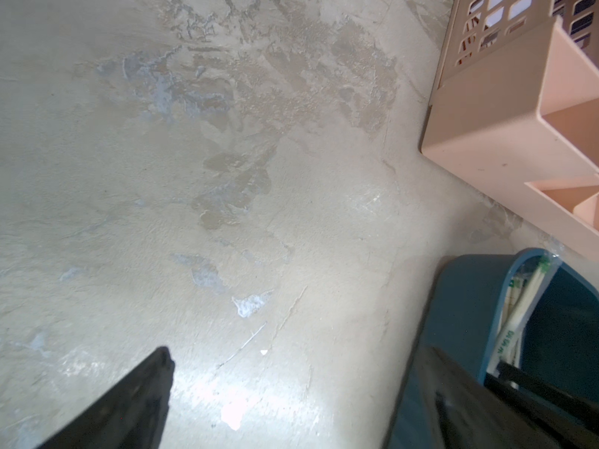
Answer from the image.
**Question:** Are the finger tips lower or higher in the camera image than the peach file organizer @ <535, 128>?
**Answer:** The finger tips are lower in the camera image.

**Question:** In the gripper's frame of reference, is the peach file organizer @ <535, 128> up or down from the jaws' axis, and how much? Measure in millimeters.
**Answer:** The TCP, moving up or down in the end effector's frame to center on the peach file organizer @ <535, 128>, needs to go 64 millimeters up.

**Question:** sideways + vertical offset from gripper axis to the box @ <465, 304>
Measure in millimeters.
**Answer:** The in-plane displacement from the gripper axis to the box @ <465, 304> amounts to 128 millimeters right and 55 millimeters down.

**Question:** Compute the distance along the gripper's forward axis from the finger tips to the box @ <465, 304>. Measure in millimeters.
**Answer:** In the pointing direction, the distance still to close between the jaws and the box @ <465, 304> is 83 millimeters.

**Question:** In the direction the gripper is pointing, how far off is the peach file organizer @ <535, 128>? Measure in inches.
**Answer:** Depth-wise, along the approach, the peach file organizer @ <535, 128> lies in front of the fingers by 4.1 inches.

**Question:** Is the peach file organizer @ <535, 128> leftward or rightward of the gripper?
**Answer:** The lateral correction needed for the peach file organizer @ <535, 128> is to the right.

